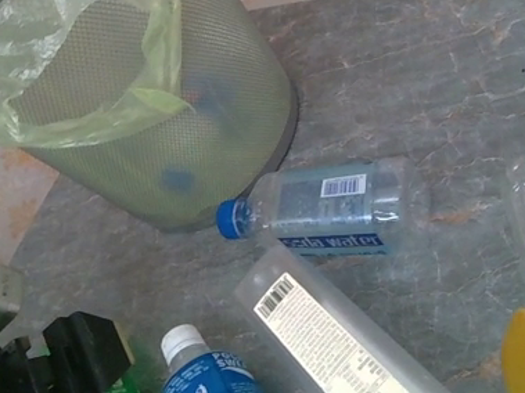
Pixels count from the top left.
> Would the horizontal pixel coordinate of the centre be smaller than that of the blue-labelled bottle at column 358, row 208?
yes
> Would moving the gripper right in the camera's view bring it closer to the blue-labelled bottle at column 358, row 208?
yes
